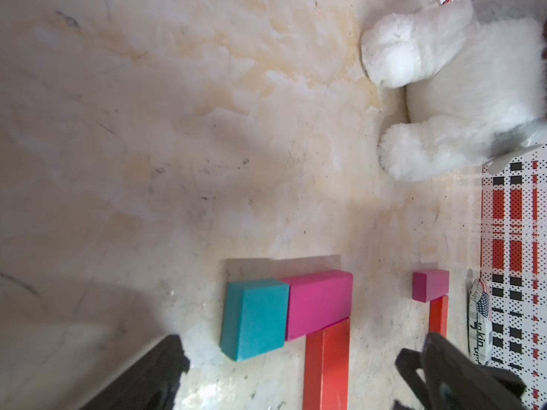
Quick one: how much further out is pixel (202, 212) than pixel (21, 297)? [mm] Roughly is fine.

34 millimetres

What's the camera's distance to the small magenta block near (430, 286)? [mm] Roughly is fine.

270 millimetres

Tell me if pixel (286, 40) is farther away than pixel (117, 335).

yes

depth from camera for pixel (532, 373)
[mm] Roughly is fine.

493 millimetres

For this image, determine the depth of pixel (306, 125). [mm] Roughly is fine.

159 millimetres

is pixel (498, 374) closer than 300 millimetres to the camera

yes

